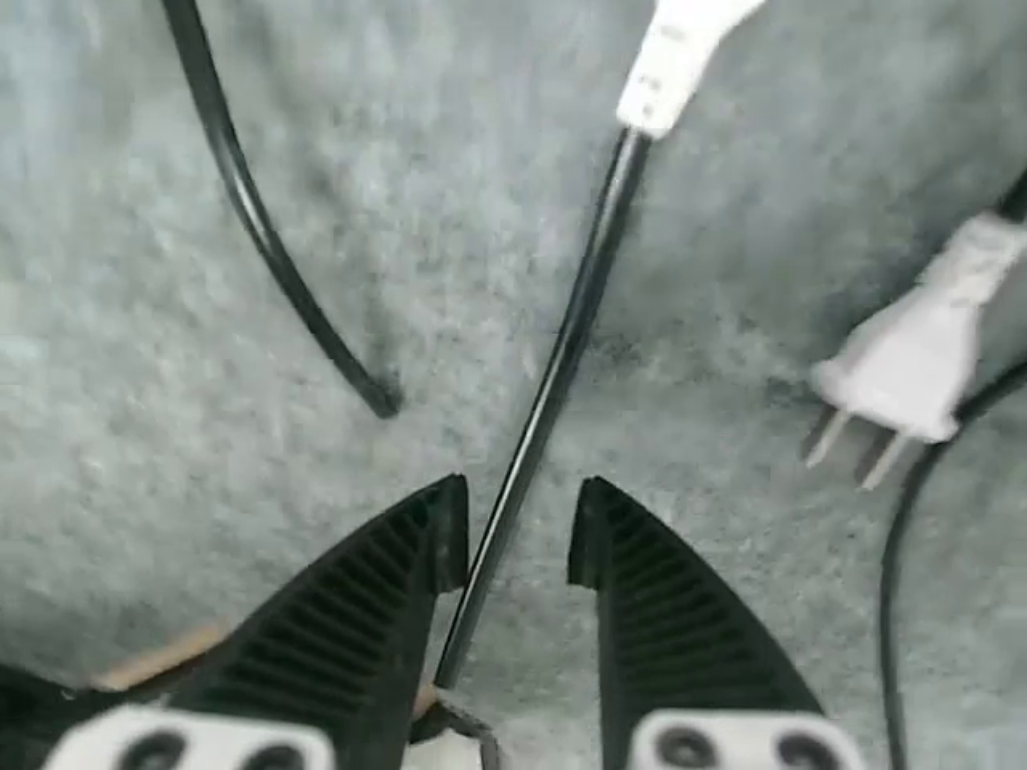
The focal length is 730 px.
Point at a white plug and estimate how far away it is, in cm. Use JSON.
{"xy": [901, 376], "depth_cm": 14.1}
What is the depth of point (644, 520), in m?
0.116
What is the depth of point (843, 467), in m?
0.158
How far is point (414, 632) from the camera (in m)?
0.103
